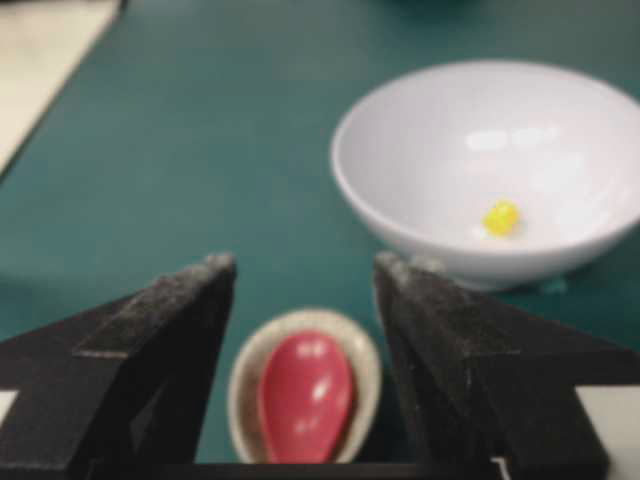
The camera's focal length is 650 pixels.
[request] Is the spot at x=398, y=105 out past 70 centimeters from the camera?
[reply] no
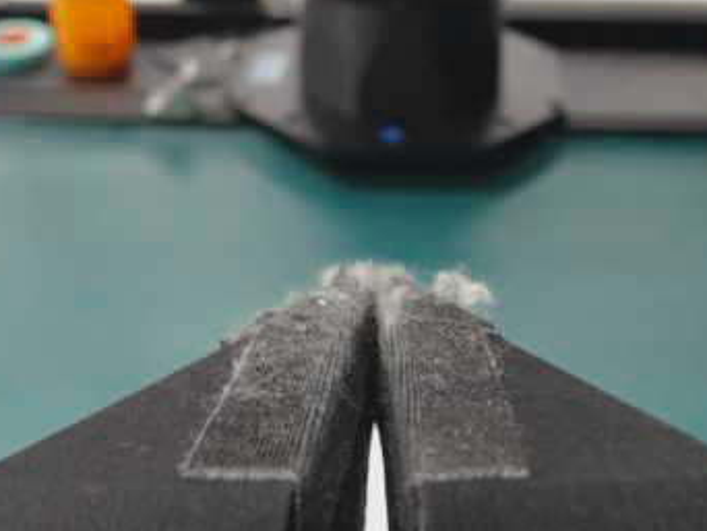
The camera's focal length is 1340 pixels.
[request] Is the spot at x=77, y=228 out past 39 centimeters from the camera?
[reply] yes
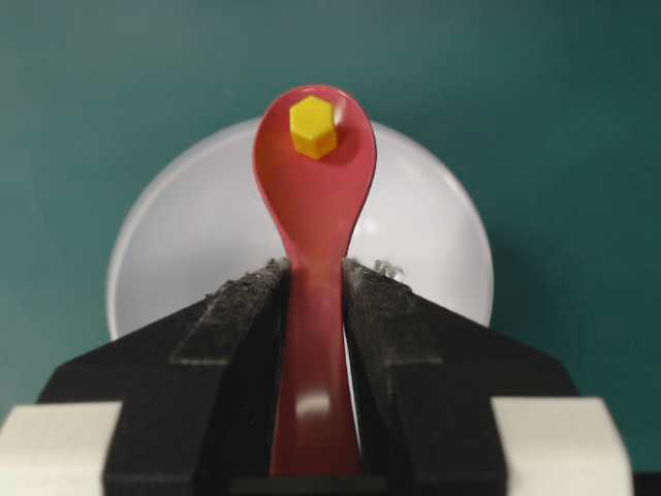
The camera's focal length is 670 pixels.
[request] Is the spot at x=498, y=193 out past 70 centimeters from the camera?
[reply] no
